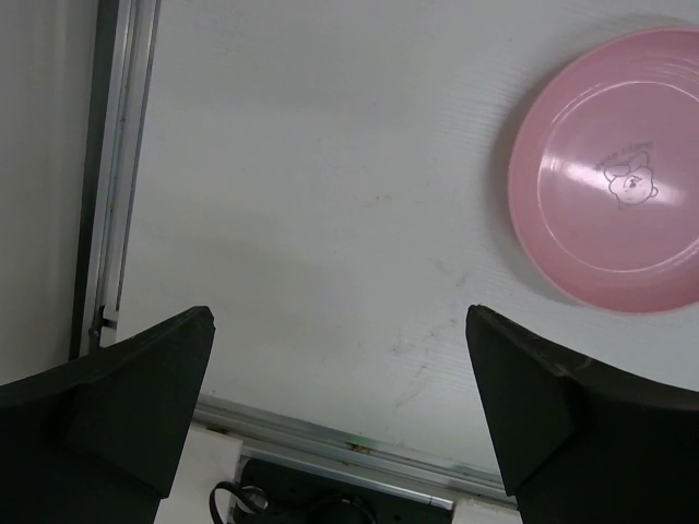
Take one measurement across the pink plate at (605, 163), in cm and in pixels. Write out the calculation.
True span ≈ 18.9 cm
Opposite edges: (603, 46), (603, 307)
Span in pixels = 307 - 46 = 261 px
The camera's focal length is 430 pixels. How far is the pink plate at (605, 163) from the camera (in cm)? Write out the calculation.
Depth = focal length × true span / span in pixels = 430 × 18.9 / 261 = 31.1 cm
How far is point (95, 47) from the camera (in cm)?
36.8
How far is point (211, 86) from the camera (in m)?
0.33
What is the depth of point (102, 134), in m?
0.37
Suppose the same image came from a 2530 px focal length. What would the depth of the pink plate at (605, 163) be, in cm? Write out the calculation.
Depth = focal length × true span / span in pixels = 2530 × 18.9 / 261 = 183.2 cm
